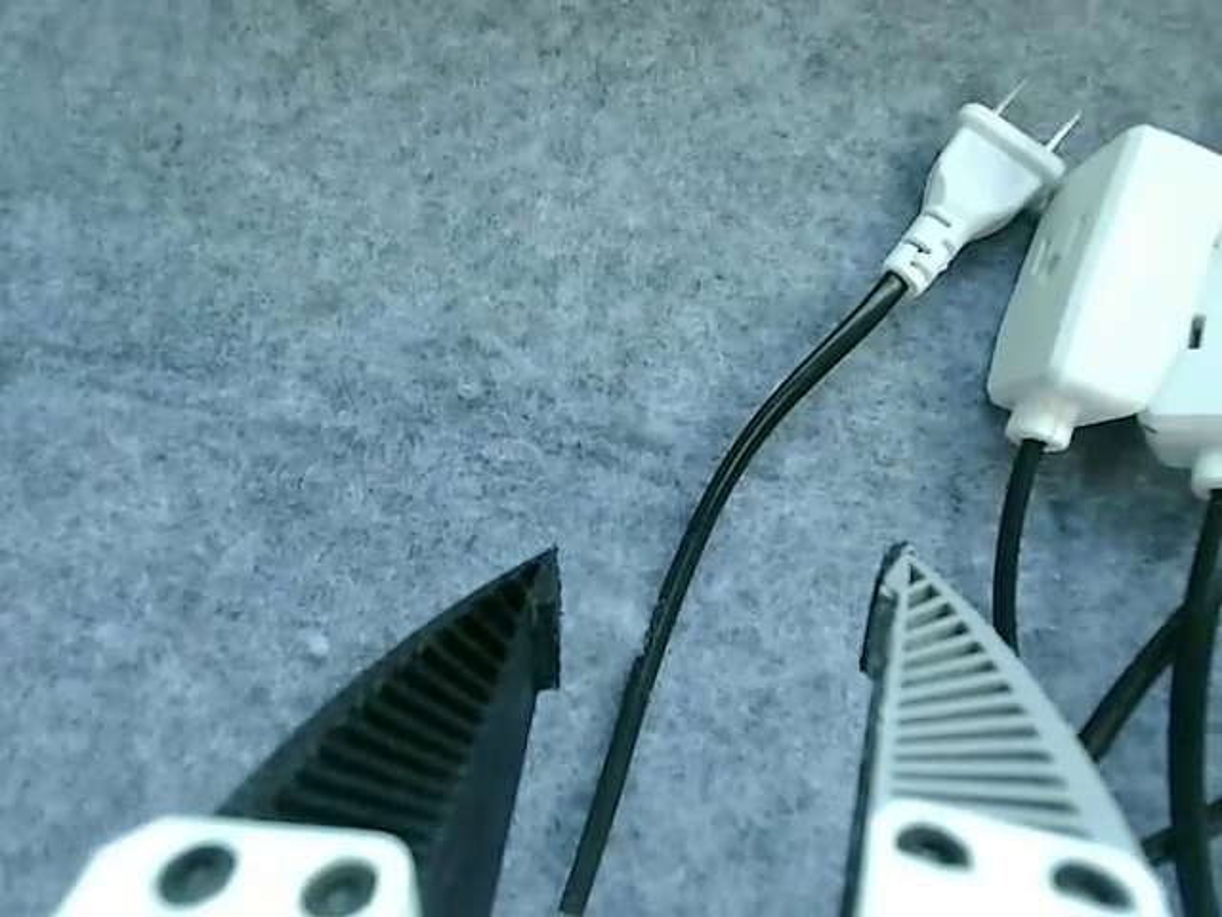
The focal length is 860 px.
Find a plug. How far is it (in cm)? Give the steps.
Position in the image: (990, 172)
Opposite edges: (932, 172), (1017, 215)
Size in pixels = sqrt((1017 - 932)**2 + (215 - 172)**2) = 95 px
Real size ~ 1.8 cm
Distance = focal length * real size / size in pixels = 860 * 1.8 / 95 = 16.3 cm
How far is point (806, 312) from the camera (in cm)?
16.7
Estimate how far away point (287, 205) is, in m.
0.173
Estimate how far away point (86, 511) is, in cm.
16.2
